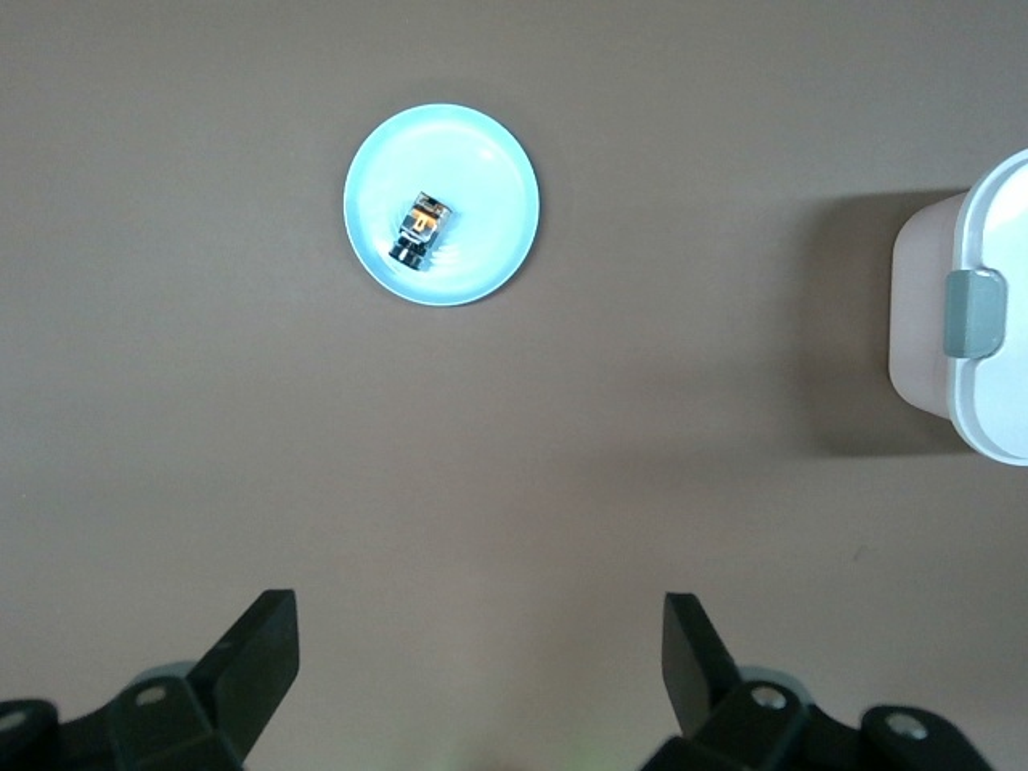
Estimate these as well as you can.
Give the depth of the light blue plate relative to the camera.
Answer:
approx. 594mm
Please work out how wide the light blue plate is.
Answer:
approx. 186mm
